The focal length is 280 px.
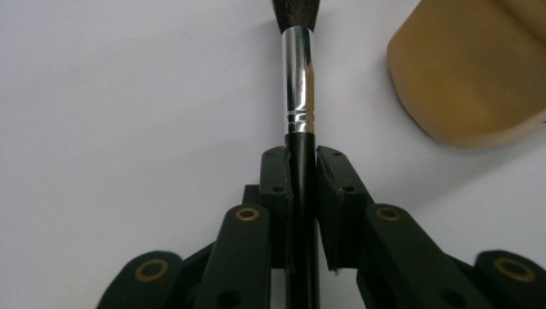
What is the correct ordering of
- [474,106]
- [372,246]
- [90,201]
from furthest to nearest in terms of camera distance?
[90,201]
[474,106]
[372,246]

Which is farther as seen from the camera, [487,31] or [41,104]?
[41,104]

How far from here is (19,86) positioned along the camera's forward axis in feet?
0.447

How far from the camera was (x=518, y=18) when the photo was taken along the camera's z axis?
0.073 metres

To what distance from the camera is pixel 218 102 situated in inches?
5.20

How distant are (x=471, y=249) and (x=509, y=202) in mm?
27

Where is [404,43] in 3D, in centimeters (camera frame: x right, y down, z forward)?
(5.3, -4.5, 11.2)

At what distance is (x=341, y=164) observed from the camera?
3.36 inches

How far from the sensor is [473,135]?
0.105 metres

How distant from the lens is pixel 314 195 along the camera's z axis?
0.090 m

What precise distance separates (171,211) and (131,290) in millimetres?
69

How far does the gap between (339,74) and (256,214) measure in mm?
93

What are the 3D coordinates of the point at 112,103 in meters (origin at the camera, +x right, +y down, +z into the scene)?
(-0.077, -0.024, 0.133)

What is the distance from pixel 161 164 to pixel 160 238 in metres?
0.032

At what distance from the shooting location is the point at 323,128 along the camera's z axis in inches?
5.03

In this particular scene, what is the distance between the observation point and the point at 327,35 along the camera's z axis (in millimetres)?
142

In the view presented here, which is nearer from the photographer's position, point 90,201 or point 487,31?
point 487,31

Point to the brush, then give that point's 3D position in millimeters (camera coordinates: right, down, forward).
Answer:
(300,97), at (9, -19, 92)
